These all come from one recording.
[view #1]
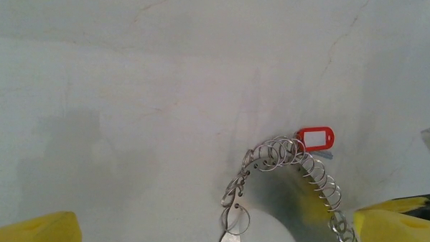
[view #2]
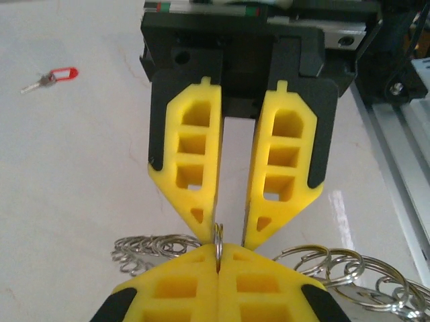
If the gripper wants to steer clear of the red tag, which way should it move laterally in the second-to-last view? left
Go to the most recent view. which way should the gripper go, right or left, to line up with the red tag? left
